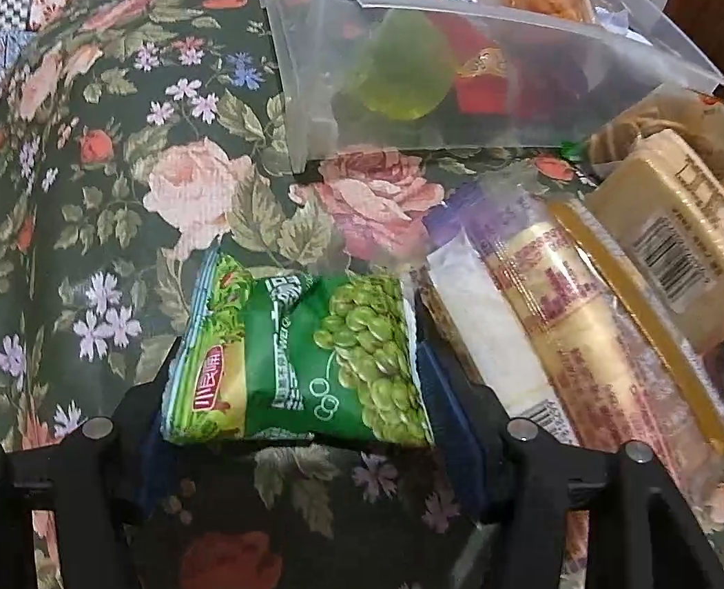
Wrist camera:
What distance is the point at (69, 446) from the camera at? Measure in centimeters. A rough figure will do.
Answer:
6 cm
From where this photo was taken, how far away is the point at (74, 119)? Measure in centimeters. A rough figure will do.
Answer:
14 cm
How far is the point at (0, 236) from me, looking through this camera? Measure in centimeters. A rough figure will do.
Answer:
16 cm
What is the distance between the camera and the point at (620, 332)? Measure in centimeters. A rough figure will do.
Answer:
9 cm
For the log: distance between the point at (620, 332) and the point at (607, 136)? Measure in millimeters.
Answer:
125 mm
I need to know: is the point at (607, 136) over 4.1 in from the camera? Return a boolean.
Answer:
true
